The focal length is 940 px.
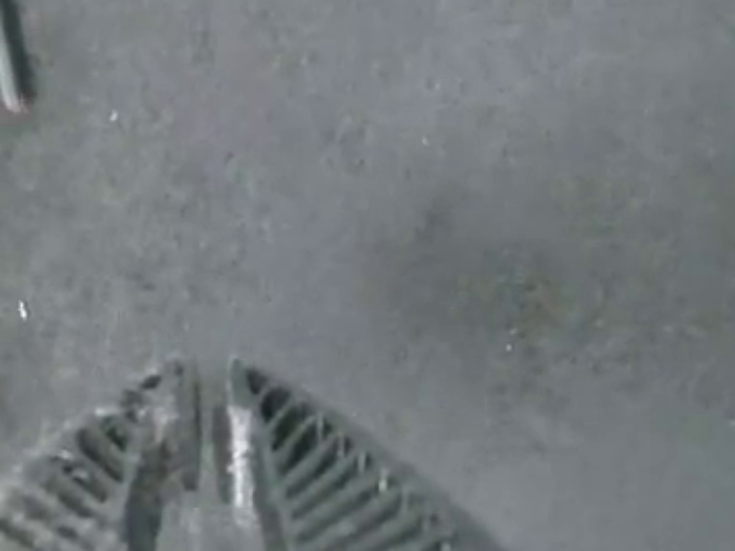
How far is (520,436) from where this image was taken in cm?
19.3

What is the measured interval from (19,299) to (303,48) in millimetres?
70

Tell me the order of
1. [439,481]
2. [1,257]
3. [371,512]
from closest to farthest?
[371,512]
[1,257]
[439,481]

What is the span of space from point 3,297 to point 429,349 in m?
0.082

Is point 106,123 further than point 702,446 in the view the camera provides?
No

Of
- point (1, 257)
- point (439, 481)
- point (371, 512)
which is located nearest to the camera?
point (371, 512)

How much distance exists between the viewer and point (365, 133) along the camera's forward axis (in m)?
0.178

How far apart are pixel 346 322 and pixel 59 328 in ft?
0.179

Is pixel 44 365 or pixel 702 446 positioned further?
pixel 702 446

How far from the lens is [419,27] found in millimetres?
178

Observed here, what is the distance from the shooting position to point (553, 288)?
19.0 centimetres

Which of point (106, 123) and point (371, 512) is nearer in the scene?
point (371, 512)

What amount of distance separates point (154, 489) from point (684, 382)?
0.123 metres

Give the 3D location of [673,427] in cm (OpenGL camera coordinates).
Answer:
(6.2, -3.1, -19.9)

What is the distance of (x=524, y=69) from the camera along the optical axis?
18.3 centimetres

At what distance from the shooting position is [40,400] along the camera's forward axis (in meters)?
0.173

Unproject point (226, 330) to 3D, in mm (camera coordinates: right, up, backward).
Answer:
(-27, -11, -178)

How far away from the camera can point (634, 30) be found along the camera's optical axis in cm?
18.6

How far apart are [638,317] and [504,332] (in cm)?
2.7

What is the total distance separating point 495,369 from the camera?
0.622 feet

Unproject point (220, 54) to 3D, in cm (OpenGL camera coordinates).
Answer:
(-2.7, 4.1, -17.1)

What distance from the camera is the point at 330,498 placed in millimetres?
103
